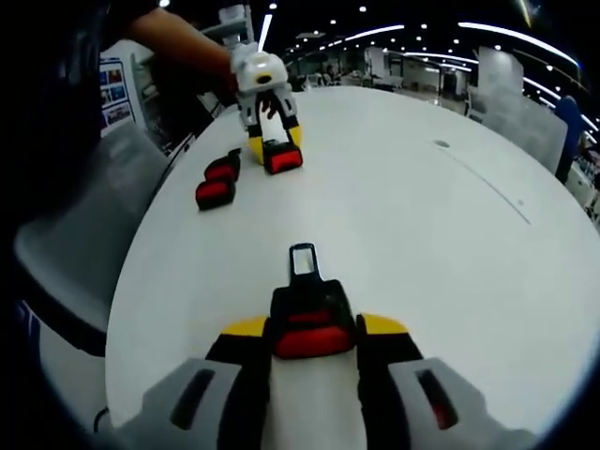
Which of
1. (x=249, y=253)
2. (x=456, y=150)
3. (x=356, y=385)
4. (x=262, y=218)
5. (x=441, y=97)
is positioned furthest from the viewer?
(x=441, y=97)

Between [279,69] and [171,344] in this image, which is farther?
[279,69]

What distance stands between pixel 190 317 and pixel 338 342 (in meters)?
0.121

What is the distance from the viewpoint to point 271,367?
104 mm

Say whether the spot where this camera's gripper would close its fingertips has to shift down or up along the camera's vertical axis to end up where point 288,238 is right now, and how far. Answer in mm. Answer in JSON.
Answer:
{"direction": "up", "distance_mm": 54}

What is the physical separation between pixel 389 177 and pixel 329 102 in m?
0.662

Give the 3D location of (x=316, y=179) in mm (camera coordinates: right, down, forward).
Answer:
(13, -67, 258)

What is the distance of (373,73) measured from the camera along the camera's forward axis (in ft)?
12.696

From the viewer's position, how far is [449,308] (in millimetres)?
113

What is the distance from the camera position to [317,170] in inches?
10.88

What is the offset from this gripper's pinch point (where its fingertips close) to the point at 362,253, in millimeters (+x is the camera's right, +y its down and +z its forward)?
(44, -42, 39)

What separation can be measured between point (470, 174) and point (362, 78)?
217.49 inches

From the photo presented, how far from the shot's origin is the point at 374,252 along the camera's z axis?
16.2cm

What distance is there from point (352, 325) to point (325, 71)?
6453mm

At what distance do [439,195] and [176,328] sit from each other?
12.51 inches

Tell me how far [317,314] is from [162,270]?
17.7cm

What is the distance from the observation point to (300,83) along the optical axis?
119.2 cm

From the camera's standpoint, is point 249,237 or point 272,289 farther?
point 249,237

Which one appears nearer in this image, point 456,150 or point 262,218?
point 262,218

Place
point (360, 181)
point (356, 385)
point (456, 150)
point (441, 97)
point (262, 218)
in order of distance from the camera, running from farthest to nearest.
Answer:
point (441, 97), point (456, 150), point (360, 181), point (262, 218), point (356, 385)

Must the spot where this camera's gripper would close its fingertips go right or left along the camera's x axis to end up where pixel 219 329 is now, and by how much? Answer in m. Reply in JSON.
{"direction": "left", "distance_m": 0.070}

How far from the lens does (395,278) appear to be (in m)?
0.142

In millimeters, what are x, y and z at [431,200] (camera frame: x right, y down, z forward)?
(152, -36, 204)

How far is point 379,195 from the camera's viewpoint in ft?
0.718

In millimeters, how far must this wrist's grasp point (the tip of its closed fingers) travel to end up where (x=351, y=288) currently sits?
38

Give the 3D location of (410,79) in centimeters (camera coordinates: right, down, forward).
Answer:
(291.1, -424.4, 376.6)

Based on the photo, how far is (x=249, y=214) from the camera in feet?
0.723
